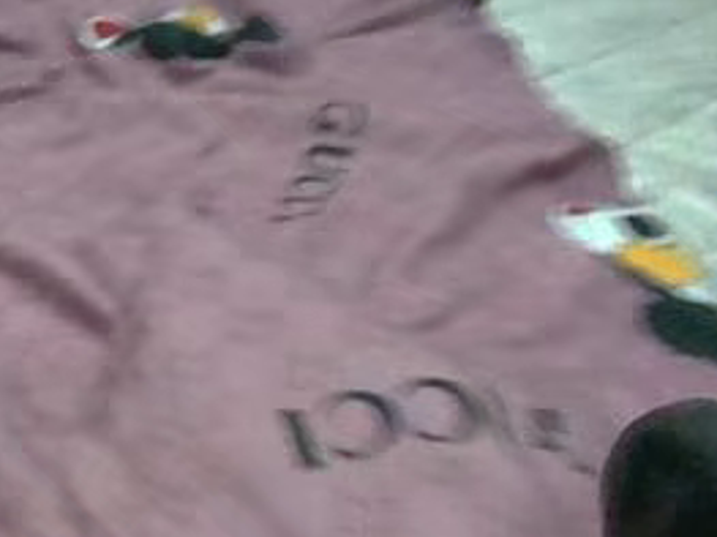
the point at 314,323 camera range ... 329 millimeters
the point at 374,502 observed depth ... 271 millimeters
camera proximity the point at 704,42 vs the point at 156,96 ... the point at 156,96
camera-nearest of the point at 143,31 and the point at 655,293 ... the point at 655,293
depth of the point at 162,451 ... 277 millimeters
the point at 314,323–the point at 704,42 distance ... 672 millimeters
